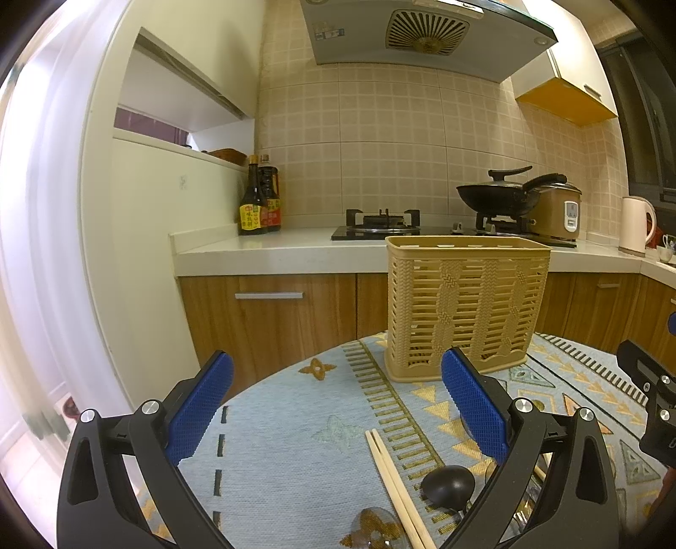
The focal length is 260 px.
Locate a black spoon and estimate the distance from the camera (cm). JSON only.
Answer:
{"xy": [449, 484], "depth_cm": 13.2}

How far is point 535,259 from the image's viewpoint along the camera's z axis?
21.3 centimetres

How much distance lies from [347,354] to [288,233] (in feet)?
1.803

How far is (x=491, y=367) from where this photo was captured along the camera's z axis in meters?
0.255

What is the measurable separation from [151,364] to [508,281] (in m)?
0.590

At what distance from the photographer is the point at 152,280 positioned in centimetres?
42.5

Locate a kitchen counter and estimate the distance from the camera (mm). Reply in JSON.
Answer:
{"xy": [296, 254], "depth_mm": 479}

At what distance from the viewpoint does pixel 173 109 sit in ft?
2.110

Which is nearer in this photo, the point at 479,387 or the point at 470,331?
the point at 479,387

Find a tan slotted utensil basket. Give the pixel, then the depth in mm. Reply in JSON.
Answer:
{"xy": [465, 308], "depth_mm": 232}

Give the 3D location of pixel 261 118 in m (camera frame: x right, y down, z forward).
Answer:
(-0.330, -0.707, 0.934)

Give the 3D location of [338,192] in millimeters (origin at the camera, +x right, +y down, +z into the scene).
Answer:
(2, -359, 1014)

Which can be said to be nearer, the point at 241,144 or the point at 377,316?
the point at 377,316

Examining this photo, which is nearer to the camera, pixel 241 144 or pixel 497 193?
pixel 497 193

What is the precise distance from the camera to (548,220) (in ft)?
2.626

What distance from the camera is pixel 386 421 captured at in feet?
0.690

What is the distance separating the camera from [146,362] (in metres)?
0.385

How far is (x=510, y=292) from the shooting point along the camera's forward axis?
22.5 cm

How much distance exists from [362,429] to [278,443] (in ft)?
0.247

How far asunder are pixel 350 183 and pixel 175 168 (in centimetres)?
69.3
